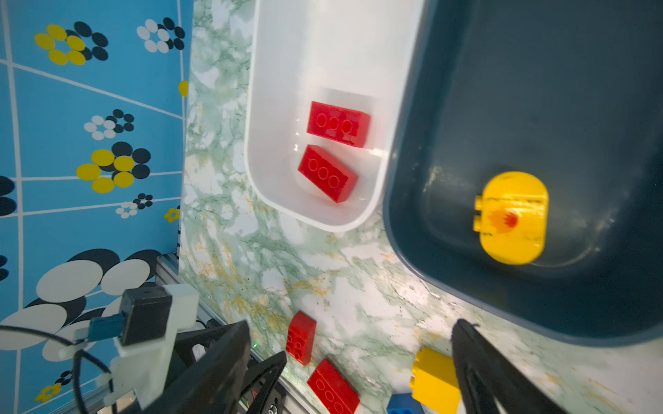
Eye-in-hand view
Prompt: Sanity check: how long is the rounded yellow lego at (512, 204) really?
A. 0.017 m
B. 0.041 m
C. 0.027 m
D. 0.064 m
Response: D

